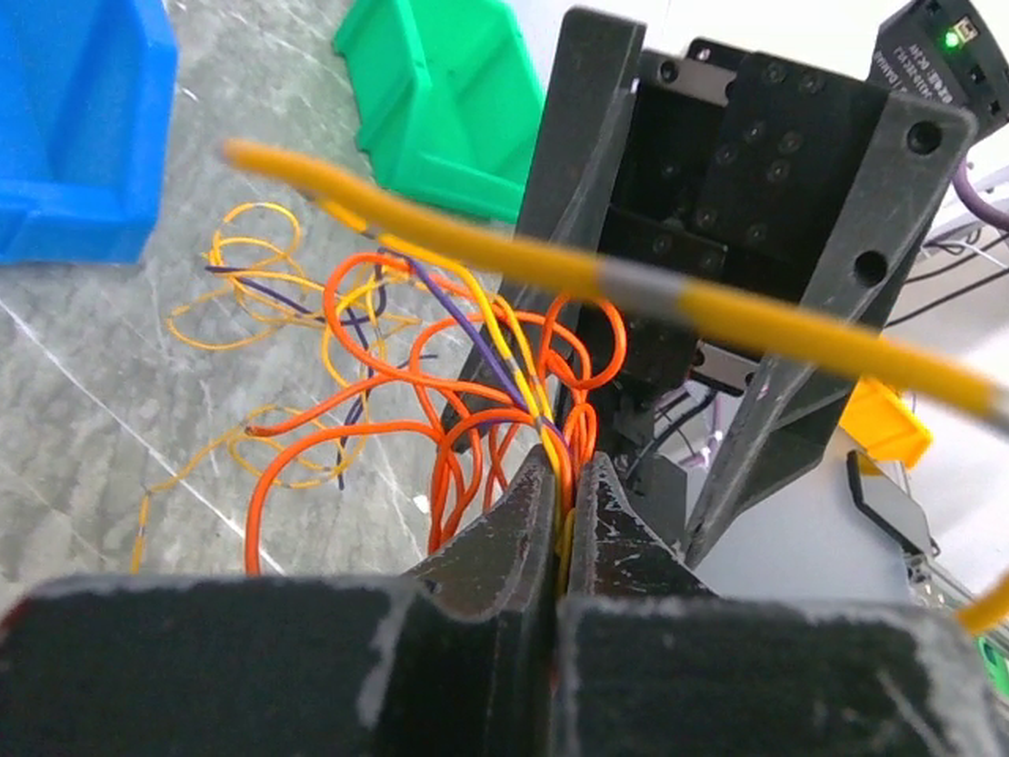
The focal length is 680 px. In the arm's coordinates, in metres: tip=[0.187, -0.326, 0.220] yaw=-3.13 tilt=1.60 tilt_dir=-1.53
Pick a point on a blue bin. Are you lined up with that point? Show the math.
Blue bin: at (55, 67)
Going straight down, the gripper lands at: (242, 686)
Gap right in the picture ≈ -0.172 m
Gap up in the picture ≈ 0.206 m
Picture right, in the arm's axes = (cos(yaw), sin(yaw)) = (cos(-3.13), sin(-3.13)) = (-1.000, -0.012)
Picture up, in the arm's axes = (-sin(yaw), cos(yaw)) = (0.012, -1.000)
Move = gap right × picture right + gap up × picture up = -0.172 × (-1.000, -0.012) + 0.206 × (0.012, -1.000) = (0.174, -0.204) m
New position = tip + move = (0.187, -0.326) + (0.174, -0.204) = (0.361, -0.530) m
Distance to move = √(0.174² + (-0.204)²) = 0.268 m
Lined up (within 0.02 m)? 0.268 ≥ 0.02, so no
